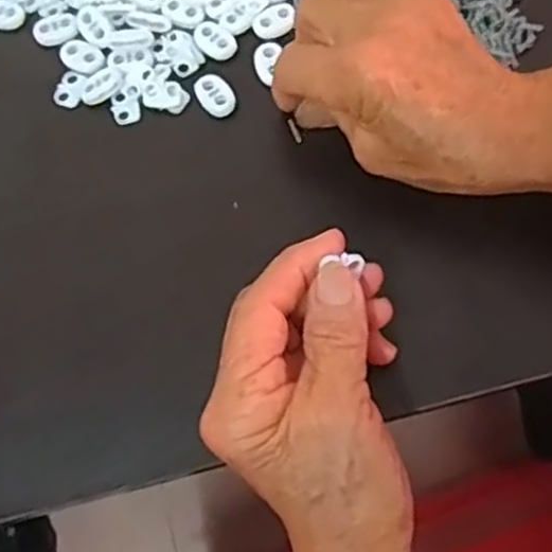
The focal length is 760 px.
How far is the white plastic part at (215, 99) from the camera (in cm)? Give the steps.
Edge pixels: (200, 76), (230, 115)
Physical size ≈ 2.3 cm
Apparent size = √((230 − 200)² + (115 − 76)²) = 49 px
Distance = focal length × physical size ÷ apparent size = 760 × 2.3 ÷ 49 = 35.7 cm
